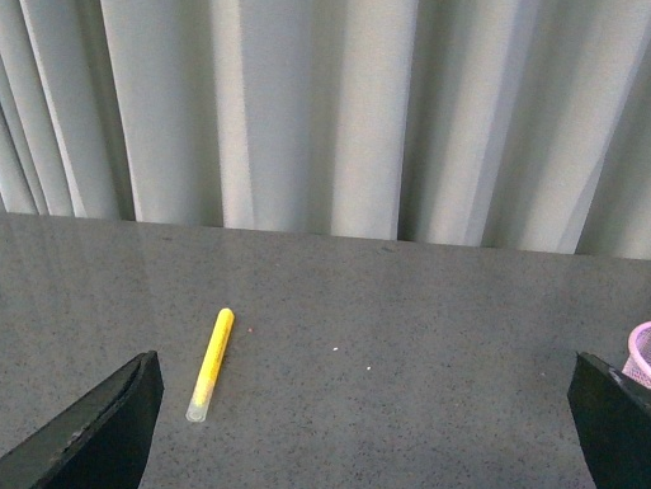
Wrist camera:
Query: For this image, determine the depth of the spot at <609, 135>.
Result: around 583 millimeters
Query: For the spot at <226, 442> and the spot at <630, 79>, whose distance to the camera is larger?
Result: the spot at <630, 79>
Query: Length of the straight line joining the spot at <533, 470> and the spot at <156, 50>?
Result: around 557 millimeters
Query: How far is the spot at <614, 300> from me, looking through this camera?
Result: around 584 millimeters
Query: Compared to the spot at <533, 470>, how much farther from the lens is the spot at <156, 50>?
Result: around 203 millimeters
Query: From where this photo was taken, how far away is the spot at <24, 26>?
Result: around 551 millimeters
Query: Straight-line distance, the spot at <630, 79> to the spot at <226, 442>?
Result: around 541 millimeters
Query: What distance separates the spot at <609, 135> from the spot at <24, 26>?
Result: around 661 millimeters
